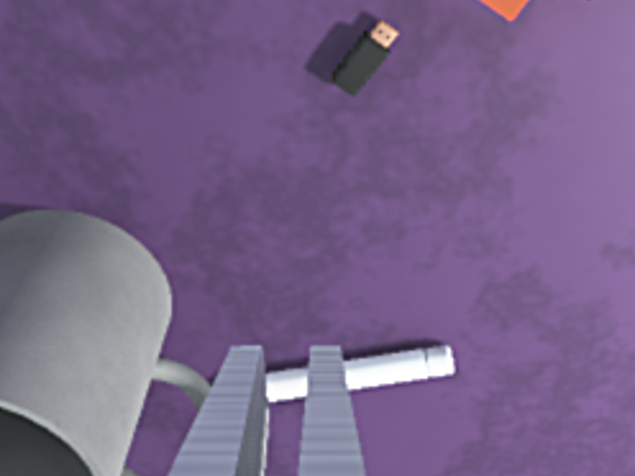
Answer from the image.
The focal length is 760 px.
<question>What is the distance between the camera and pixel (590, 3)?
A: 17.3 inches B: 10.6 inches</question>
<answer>B</answer>
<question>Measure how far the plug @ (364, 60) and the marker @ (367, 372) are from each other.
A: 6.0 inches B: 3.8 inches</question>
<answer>A</answer>
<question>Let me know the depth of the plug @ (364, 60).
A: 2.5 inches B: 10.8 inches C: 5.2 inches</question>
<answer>B</answer>
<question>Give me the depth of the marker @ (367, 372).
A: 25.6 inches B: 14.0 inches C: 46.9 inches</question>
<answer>B</answer>
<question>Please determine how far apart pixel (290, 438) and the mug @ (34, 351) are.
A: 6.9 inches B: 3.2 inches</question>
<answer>A</answer>
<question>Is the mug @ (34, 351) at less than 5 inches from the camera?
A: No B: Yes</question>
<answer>A</answer>
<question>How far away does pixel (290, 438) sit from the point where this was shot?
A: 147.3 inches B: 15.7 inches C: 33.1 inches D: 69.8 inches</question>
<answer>B</answer>
